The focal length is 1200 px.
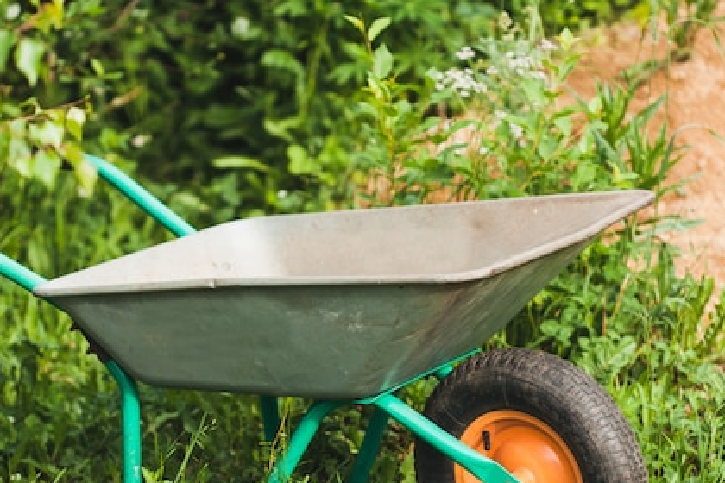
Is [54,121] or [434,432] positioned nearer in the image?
[54,121]

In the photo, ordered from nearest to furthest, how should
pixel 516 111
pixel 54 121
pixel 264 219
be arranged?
pixel 54 121 < pixel 264 219 < pixel 516 111

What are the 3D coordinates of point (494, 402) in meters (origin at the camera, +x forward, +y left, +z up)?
(2.44, -0.27, -0.33)

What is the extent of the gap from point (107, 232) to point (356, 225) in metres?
1.83

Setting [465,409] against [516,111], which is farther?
[516,111]

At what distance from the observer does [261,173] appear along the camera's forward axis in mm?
4761

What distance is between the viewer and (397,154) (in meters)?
3.27

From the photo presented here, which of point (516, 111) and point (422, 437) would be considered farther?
point (516, 111)

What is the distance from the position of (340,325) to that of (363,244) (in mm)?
599

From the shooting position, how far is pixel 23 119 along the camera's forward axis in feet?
5.66

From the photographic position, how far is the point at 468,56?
10.3 feet

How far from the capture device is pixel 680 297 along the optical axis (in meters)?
3.13

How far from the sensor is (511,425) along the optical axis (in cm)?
247

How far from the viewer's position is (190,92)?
499cm

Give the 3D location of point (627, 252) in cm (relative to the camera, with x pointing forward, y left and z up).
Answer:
(312, -69, -3)

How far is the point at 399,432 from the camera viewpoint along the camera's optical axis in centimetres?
308

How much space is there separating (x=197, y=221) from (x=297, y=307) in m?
2.33

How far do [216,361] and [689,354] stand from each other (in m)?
1.27

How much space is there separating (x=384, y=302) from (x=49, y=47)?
245 centimetres

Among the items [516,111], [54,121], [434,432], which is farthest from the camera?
[516,111]

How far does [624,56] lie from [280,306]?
2.62m

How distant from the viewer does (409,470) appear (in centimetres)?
289

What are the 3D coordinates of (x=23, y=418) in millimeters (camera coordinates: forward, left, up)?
(3110, 889, -463)
